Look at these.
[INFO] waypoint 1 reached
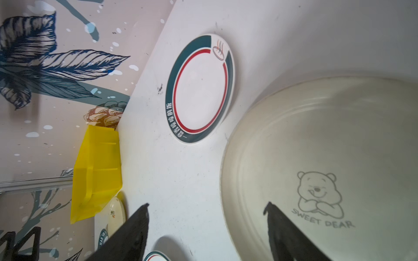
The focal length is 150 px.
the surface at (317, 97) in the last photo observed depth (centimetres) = 13.9
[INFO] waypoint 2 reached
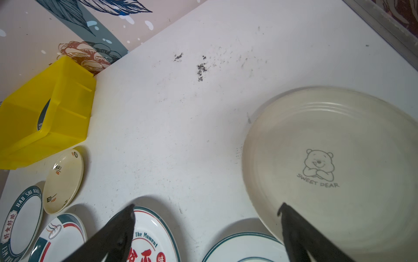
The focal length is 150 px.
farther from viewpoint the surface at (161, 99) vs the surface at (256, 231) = surface at (161, 99)
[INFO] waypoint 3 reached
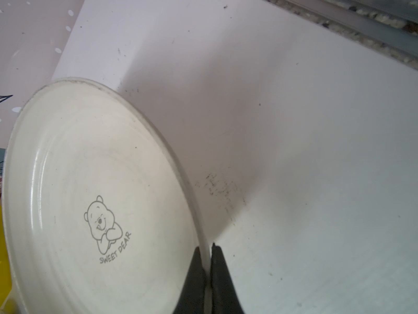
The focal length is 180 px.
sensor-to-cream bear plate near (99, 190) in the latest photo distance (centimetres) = 13.7
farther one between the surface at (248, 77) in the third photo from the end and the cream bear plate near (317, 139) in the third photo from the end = surface at (248, 77) in the third photo from the end
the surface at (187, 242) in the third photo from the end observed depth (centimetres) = 25.8
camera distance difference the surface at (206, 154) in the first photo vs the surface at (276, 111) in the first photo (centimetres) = 8.3
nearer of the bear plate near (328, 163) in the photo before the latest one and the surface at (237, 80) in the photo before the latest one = bear plate near (328, 163) in the photo before the latest one
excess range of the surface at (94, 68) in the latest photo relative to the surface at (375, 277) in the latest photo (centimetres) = 19.2
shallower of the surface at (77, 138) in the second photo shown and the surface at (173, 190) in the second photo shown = surface at (173, 190) in the second photo shown
